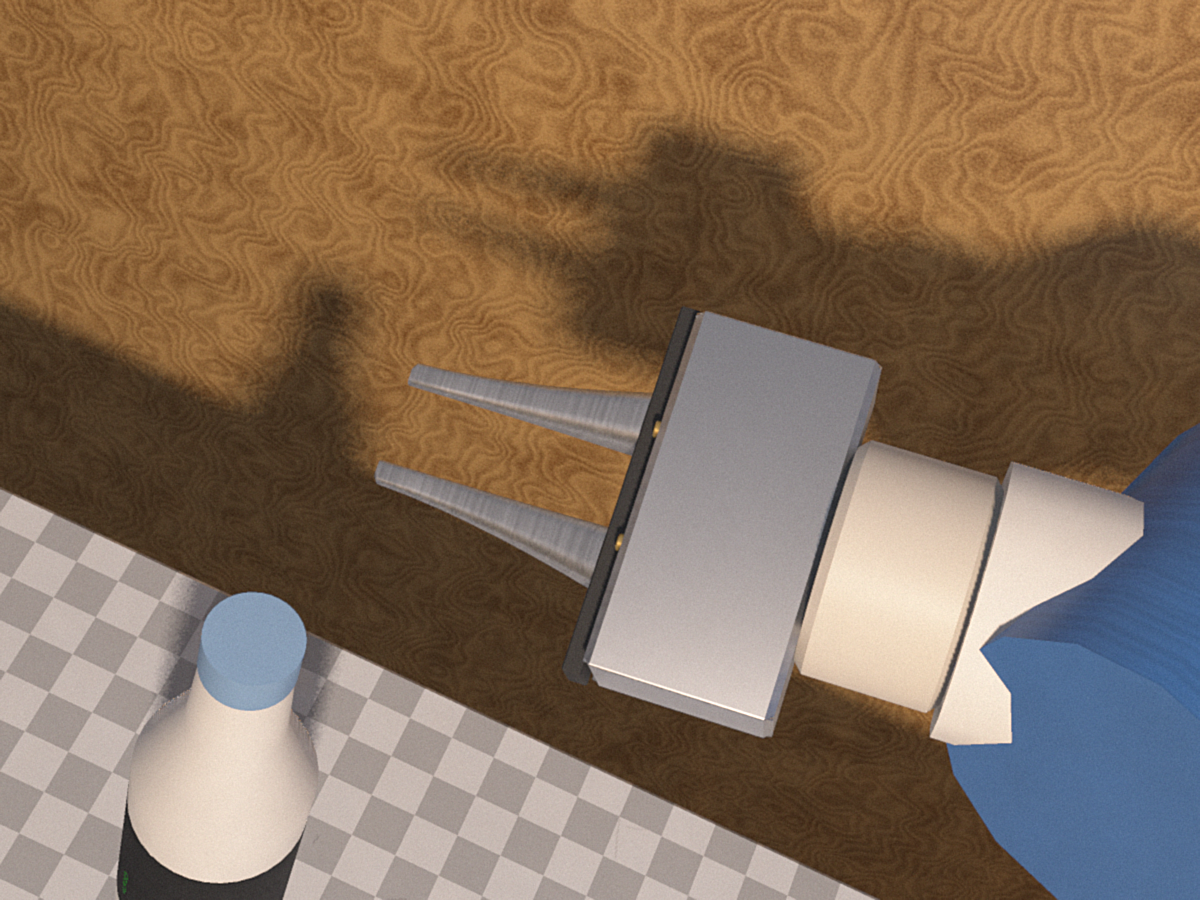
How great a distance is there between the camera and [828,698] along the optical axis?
3.859ft

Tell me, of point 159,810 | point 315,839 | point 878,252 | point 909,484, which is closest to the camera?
point 909,484

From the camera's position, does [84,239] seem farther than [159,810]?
Yes

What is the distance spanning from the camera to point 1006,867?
1244mm

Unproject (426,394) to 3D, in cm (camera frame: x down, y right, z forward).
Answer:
(-2.8, -8.8, 109.7)

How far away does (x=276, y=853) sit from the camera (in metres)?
0.700

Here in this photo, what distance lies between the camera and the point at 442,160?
956mm

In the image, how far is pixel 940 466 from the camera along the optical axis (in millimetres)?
598

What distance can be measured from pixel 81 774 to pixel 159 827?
161 millimetres

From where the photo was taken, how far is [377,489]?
118.2cm

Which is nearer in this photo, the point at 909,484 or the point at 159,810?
the point at 909,484

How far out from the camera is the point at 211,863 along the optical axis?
0.688m

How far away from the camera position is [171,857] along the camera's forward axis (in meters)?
0.693

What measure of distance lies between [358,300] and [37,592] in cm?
25.4

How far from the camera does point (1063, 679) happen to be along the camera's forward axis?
552mm

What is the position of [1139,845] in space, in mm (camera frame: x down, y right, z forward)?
(104, 142, 568)

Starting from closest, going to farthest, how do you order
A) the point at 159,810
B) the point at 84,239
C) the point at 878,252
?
the point at 159,810
the point at 878,252
the point at 84,239

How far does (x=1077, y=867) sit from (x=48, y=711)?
0.426 metres

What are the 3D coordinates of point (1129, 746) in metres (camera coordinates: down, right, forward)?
(0.075, 0.134, 0.549)

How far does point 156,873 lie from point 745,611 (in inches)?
9.45

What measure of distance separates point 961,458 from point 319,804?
334 mm

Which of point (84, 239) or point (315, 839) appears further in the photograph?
point (84, 239)
